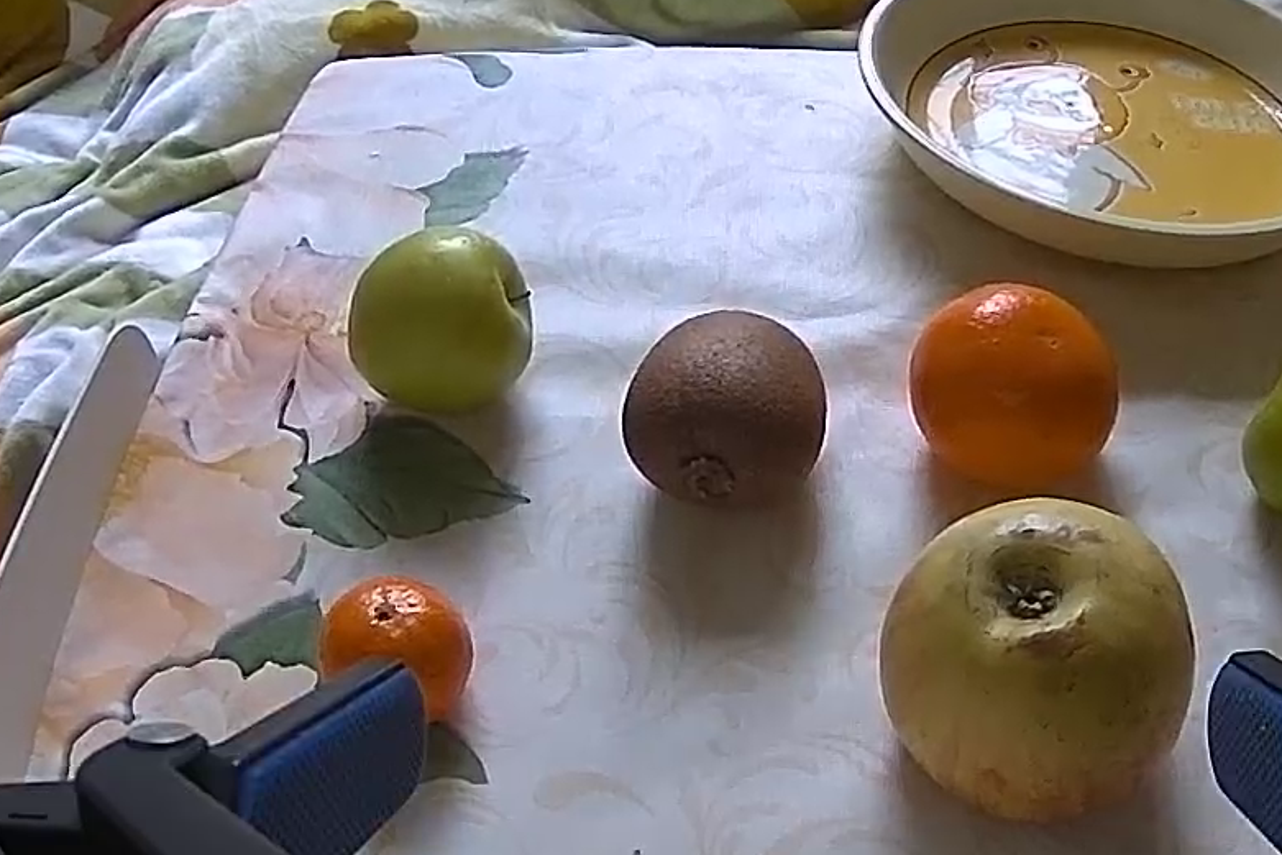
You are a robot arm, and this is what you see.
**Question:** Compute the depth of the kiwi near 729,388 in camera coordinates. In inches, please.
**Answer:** 12.2 inches.

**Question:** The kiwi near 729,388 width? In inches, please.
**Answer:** 2.1 inches.

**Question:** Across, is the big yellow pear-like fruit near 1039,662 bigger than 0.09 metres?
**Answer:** Nope.

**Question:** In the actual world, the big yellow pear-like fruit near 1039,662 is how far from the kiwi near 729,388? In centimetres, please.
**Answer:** 11.4 centimetres.

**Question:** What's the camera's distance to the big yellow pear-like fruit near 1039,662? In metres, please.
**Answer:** 0.236 metres.

